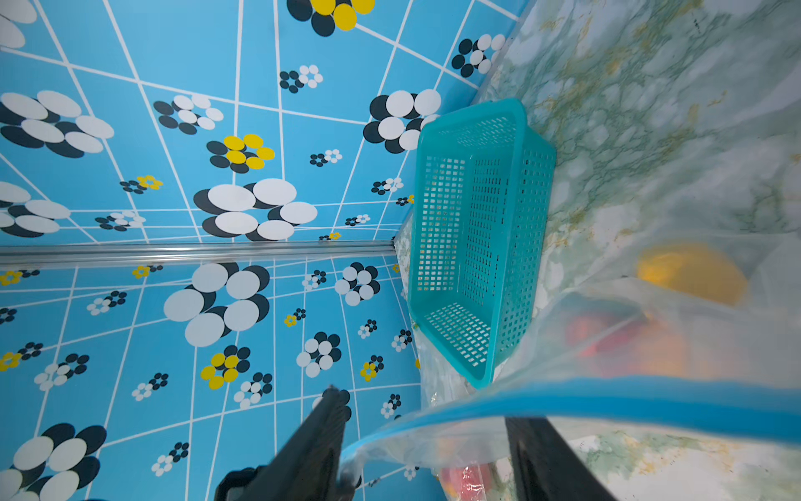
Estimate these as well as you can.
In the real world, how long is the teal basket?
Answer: Around 345mm.
